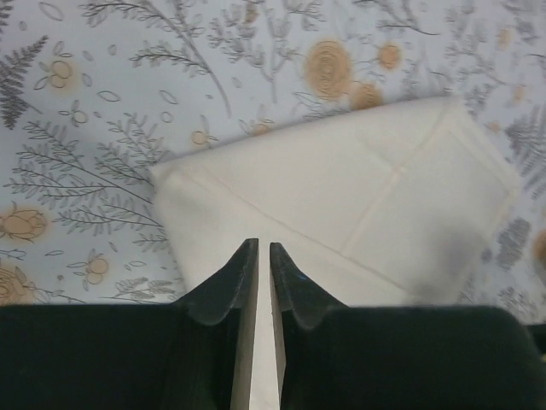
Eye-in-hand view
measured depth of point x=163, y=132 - 19.7 cm
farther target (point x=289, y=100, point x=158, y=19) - point x=289, y=100
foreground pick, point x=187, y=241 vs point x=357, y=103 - point x=187, y=241
